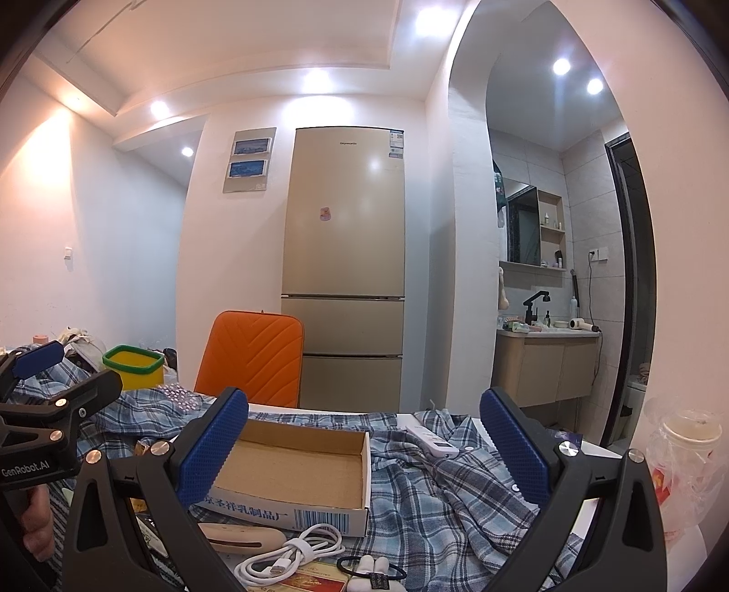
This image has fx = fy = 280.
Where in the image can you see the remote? (431, 440)
